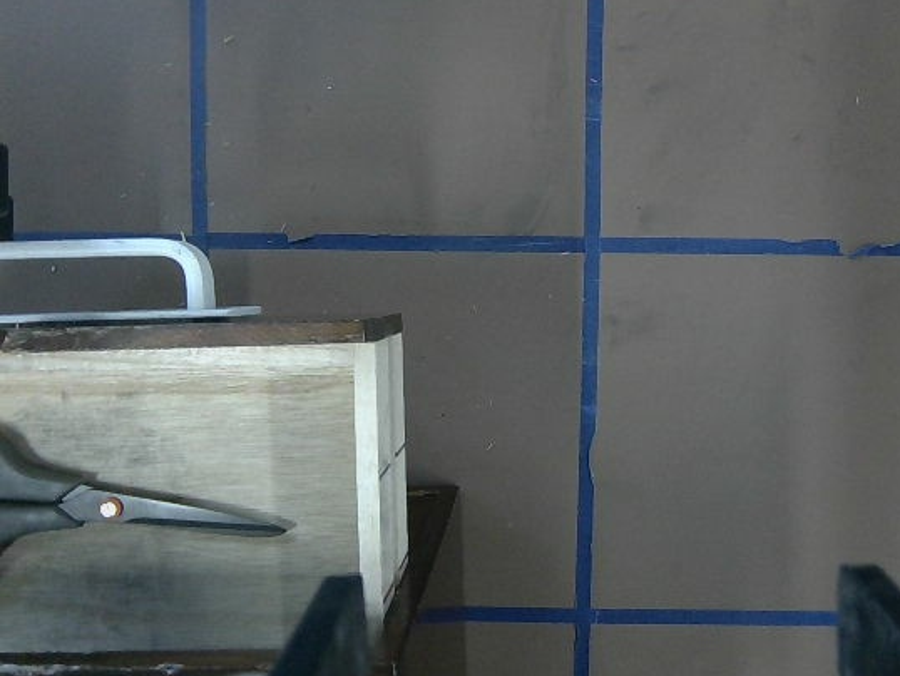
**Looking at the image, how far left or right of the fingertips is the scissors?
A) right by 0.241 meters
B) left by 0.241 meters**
B) left by 0.241 meters

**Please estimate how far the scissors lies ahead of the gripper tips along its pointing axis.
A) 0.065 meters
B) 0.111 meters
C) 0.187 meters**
C) 0.187 meters

